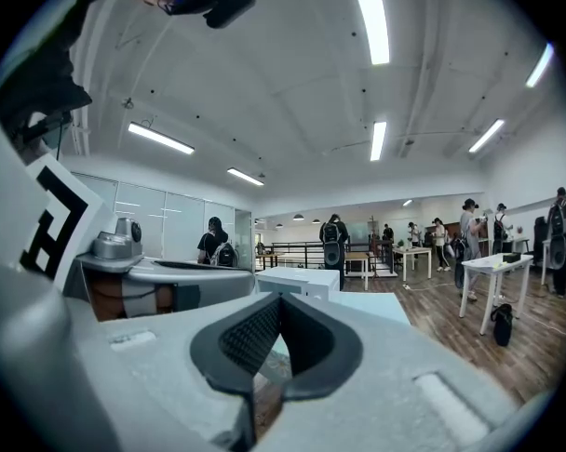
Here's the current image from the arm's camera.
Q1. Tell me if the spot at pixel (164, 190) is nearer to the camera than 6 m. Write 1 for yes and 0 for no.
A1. 1

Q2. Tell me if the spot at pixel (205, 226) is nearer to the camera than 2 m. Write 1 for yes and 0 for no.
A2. 0

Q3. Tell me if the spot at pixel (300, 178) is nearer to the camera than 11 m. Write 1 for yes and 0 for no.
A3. 1

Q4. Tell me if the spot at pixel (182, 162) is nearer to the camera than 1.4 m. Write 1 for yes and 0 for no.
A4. 0

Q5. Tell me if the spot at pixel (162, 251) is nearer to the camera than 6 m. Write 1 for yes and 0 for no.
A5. 1

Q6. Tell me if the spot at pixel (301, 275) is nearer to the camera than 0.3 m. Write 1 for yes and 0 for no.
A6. 0

